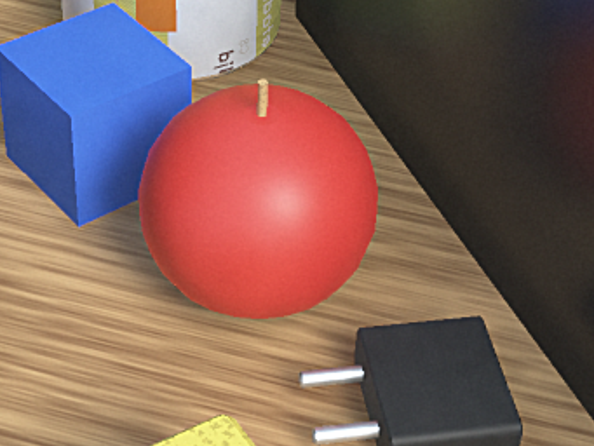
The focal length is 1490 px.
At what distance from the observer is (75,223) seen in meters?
0.438

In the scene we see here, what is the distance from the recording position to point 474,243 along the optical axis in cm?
43.2

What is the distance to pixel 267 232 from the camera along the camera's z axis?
14.71 inches

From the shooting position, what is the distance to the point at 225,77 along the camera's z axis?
1.626ft

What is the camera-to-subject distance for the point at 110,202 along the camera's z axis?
44.1 centimetres

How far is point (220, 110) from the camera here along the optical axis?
387 millimetres

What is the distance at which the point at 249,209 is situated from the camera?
1.222 feet
